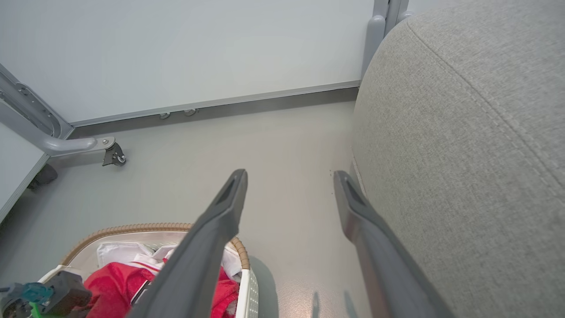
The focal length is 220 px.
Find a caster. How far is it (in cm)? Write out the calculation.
Location: (110, 155)
Edges: (114, 142), (114, 164)
Apparent size = 164 - 142 = 22 px
Actual size ≈ 6.0 cm
Depth = focal length × actual size / apparent size = 220 × 6.0 / 22 = 60.0 cm
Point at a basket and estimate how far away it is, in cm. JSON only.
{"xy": [132, 228], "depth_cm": 32.0}
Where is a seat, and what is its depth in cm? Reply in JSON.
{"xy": [464, 132], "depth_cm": 15.1}
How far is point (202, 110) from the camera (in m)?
0.735
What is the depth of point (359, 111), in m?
0.324
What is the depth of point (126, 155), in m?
0.648
